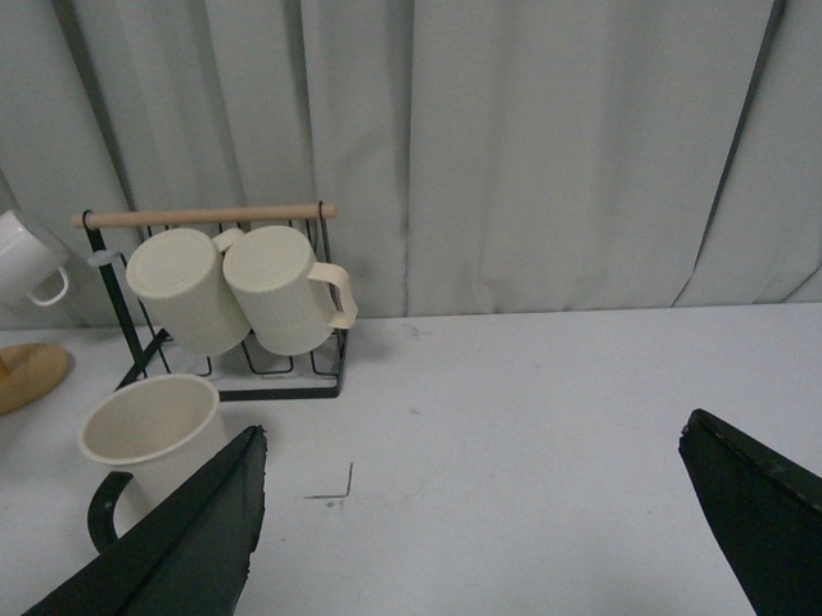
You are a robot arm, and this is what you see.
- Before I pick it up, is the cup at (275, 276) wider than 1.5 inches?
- yes
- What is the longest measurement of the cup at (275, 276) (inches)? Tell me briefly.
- It measures roughly 4.6 inches.
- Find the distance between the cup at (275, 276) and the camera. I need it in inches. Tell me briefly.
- Looks like 16.2 inches.
